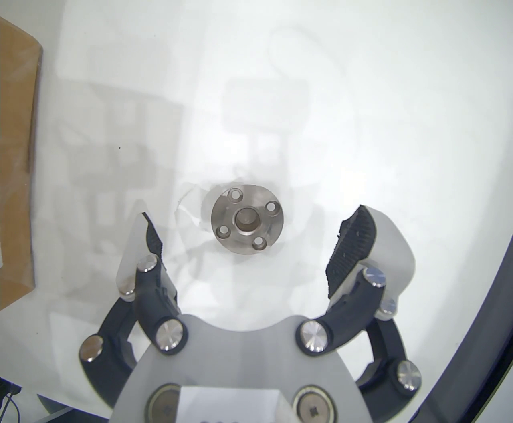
Set the gripper width for the flange located at [248, 218]: how wide is it in cm? Roughly is fine. Number only.
6
In this picture, how far from the camera is the flange located at [248, 218] in cm? Roughly is fine. Number only.
15
